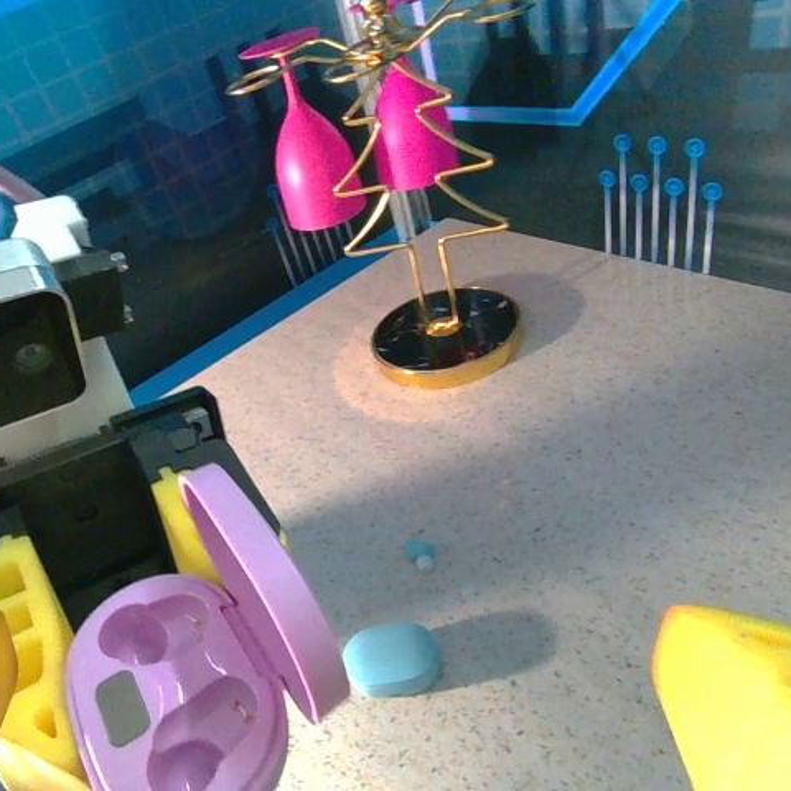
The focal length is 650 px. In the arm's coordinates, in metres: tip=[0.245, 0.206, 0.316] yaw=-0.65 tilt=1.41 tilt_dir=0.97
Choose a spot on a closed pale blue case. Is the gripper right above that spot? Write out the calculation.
Closed pale blue case: at (389, 661)
Spot straight below the gripper: below the image
Offset right in the image ≈ -0.042 m
Offset up in the image ≈ 0.171 m
Image right, in the arm's axes = (cos(yaw), sin(yaw)) = (cos(-0.65), sin(-0.65)) = (0.796, -0.605)
Image up, in the arm's axes = (-sin(yaw), cos(yaw)) = (0.605, 0.796)
Move = offset right × image right + offset up × image up = -0.042 × (0.796, -0.605) + 0.171 × (0.605, 0.796) = (0.070, 0.162) m
Target = tip + move = (0.245, 0.206) + (0.070, 0.162) = (0.315, 0.368) m
Length of the move = √(0.070² + 0.162²) = 0.176 m
Lined up (within 0.02 m)? 0.176 ≥ 0.02, so no
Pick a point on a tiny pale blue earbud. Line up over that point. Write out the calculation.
Tiny pale blue earbud: at (419, 556)
Spot straight below the gripper: below the image
Offset right in the image ≈ -0.016 m
Offset up in the image ≈ 0.259 m
Image right, in the arm's axes = (cos(yaw), sin(yaw)) = (cos(-0.65), sin(-0.65)) = (0.796, -0.605)
Image up, in the arm's axes = (-sin(yaw), cos(yaw)) = (0.605, 0.796)
Move = offset right × image right + offset up × image up = -0.016 × (0.796, -0.605) + 0.259 × (0.605, 0.796) = (0.144, 0.216) m
Target = tip + move = (0.245, 0.206) + (0.144, 0.216) = (0.389, 0.422) m
Length of the move = √(0.144² + 0.216²) = 0.260 m
Lined up before the move (within 0.02 m)? 0.260 ≥ 0.02, so no
